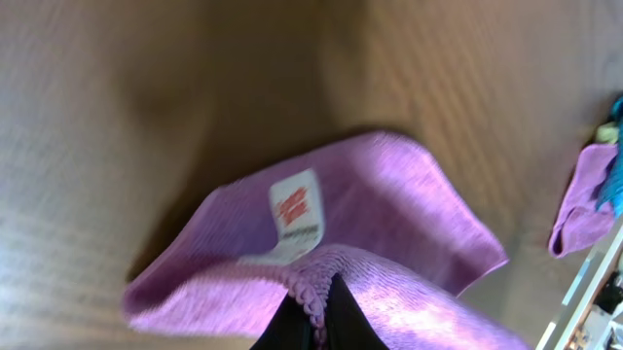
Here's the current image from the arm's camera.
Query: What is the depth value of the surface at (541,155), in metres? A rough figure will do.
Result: Looks like 0.38 metres.
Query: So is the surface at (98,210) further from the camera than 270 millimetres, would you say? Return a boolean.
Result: False
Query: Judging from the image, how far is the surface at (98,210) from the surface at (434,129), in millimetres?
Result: About 217 millimetres apart.
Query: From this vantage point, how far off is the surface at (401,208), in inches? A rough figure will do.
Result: Close to 9 inches.
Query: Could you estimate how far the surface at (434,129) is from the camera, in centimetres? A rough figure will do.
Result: I'd estimate 24 centimetres.
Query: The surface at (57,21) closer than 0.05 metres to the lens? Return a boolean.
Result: False
